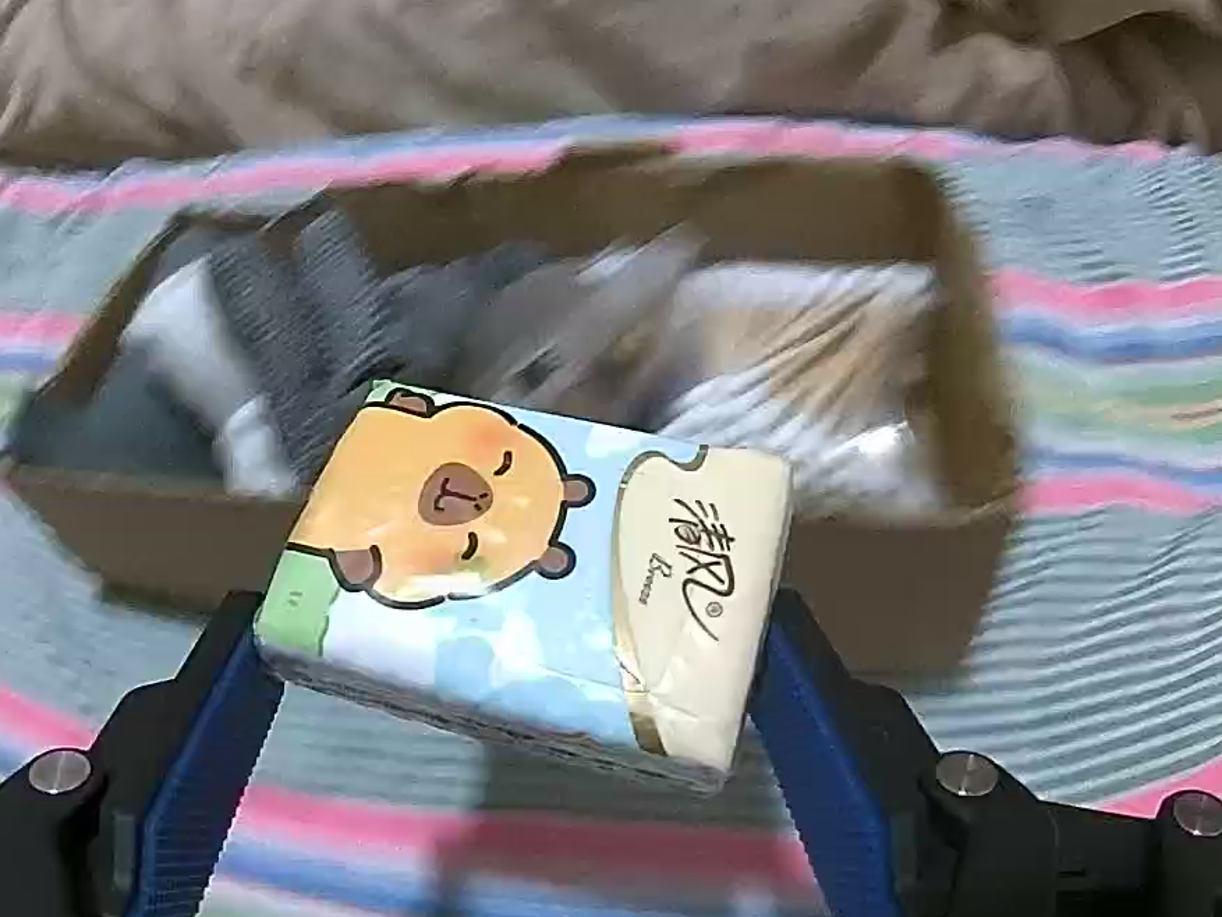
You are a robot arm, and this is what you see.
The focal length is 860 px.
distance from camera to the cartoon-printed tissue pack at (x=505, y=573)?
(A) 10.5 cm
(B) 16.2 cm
A
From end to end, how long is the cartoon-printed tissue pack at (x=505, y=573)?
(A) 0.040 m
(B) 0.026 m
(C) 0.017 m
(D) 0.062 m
D
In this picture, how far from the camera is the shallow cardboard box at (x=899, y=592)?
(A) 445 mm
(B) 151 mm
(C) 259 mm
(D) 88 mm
B
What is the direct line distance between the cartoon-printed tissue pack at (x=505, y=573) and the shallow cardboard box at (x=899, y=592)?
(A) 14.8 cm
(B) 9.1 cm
B
